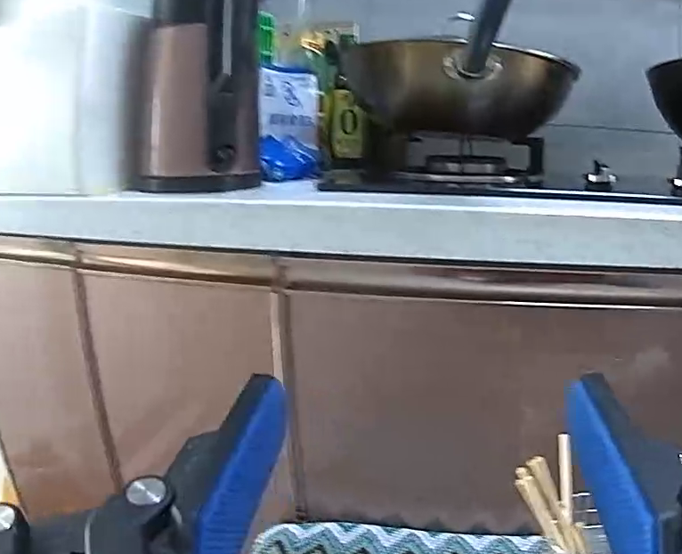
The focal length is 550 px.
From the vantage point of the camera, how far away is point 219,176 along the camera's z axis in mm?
560

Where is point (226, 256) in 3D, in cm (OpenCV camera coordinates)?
(-10.9, -1.8, 51.3)

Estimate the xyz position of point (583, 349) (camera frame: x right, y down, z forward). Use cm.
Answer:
(20.9, 6.6, 44.0)

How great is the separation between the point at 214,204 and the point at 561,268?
31.5cm

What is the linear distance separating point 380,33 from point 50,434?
2.899 ft

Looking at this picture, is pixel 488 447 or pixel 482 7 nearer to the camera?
pixel 482 7

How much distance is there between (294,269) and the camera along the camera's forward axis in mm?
496

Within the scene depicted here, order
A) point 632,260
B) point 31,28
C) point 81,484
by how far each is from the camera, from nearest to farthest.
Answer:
point 632,260
point 31,28
point 81,484

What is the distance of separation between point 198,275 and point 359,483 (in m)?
0.27

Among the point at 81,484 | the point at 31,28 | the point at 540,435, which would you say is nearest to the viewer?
the point at 540,435

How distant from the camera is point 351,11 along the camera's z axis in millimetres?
968

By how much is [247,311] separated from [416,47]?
33.4 cm

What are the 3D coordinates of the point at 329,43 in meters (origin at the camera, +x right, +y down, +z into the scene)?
(-0.029, -0.403, 0.892)

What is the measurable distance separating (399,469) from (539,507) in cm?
21.0

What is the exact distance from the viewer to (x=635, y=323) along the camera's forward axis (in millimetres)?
421

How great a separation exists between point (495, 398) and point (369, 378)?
0.12 meters

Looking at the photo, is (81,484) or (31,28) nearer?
(31,28)

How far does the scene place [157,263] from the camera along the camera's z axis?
539 millimetres

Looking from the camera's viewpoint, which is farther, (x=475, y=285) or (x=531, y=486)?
(x=475, y=285)

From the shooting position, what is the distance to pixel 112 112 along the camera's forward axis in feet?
1.86

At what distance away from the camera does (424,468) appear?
51.5 cm

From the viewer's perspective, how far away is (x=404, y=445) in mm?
514

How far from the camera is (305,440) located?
1.783 feet
